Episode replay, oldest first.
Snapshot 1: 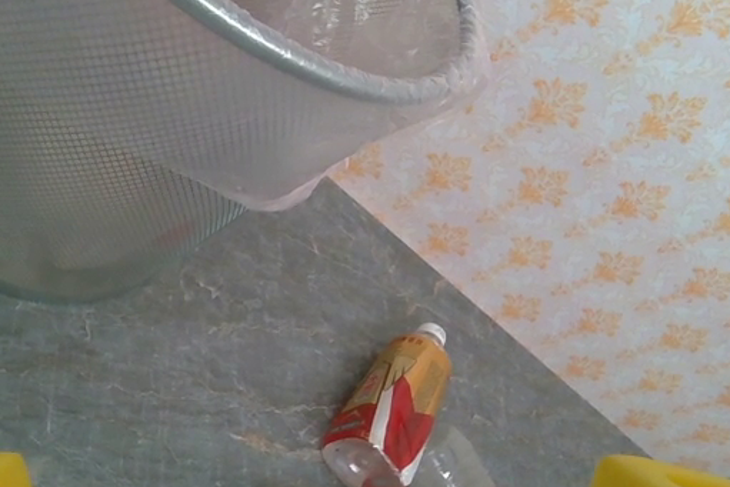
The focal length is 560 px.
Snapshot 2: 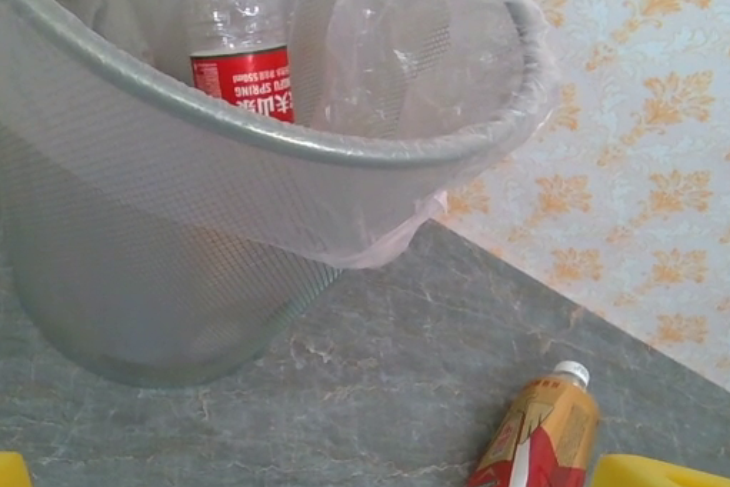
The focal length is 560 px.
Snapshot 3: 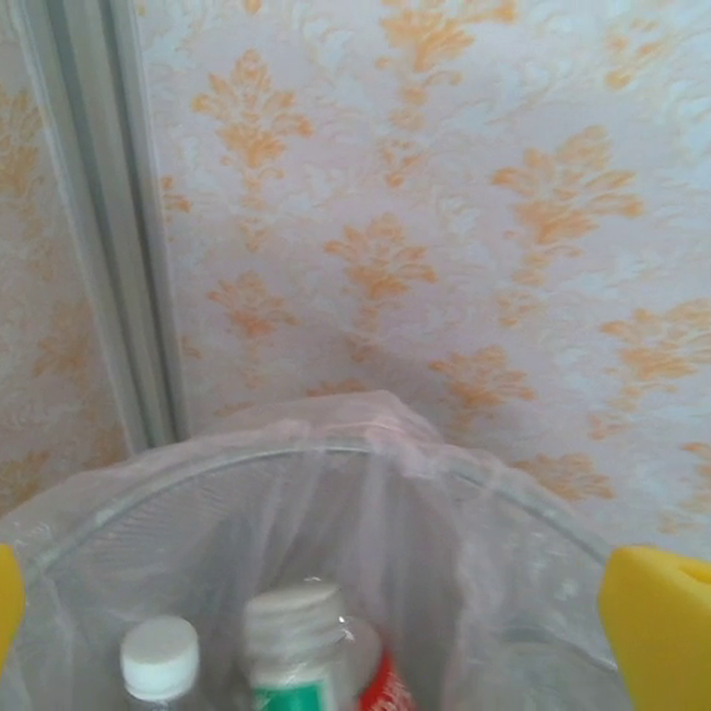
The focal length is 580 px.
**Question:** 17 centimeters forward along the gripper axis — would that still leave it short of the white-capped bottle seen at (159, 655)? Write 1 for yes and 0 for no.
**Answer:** 0

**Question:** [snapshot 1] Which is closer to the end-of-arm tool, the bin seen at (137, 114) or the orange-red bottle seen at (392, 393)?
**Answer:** Nearer: the bin

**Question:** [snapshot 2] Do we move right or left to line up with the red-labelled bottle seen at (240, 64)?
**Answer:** Left, as far as I can tell.

